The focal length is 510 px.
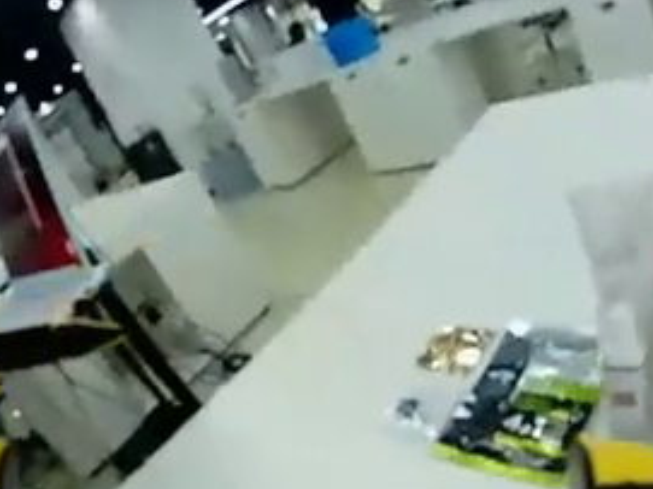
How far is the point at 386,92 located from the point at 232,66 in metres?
1.610

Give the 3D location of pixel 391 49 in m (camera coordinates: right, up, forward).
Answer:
(0.397, 1.155, 2.827)

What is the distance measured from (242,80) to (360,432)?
3.789 m

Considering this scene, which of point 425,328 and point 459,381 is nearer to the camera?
point 459,381

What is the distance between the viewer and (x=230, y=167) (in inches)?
164.38

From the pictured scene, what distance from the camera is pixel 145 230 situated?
1.923 meters

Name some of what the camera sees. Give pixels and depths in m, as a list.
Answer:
- tube (618,285): 0.260 m

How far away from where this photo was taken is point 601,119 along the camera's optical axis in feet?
2.534

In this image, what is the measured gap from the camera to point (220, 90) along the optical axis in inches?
160.87

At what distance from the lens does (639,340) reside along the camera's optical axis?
0.254 meters

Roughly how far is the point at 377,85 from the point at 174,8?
2.568m

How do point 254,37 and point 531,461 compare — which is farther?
point 254,37

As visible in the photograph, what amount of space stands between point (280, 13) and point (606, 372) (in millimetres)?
5179

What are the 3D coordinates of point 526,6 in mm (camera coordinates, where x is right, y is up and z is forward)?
(1092, 1263, 2340)

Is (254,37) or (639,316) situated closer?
(639,316)

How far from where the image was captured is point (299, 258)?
268.4 cm

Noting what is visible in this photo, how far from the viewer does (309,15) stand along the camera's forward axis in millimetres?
4550

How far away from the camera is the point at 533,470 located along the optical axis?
1.034 feet
